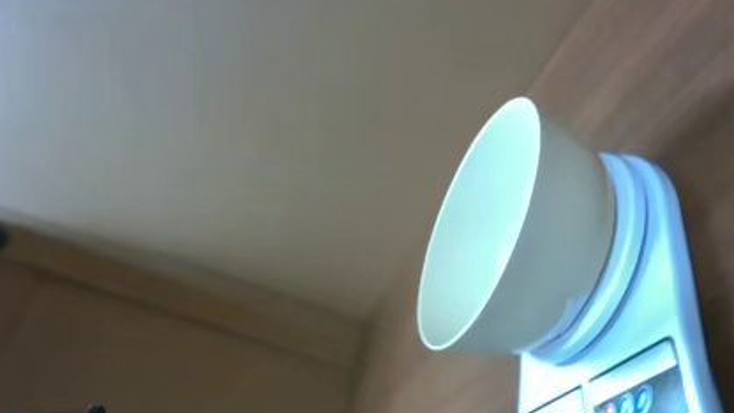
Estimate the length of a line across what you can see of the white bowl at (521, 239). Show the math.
Real size ≈ 13.0 cm
Opposite edges: (477, 349), (564, 131)
Size in pixels = sqrt((564 - 477)^2 + (349 - 131)^2) = 235 px
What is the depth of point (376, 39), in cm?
64.6
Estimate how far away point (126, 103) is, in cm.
79.3
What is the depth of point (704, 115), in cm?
33.9
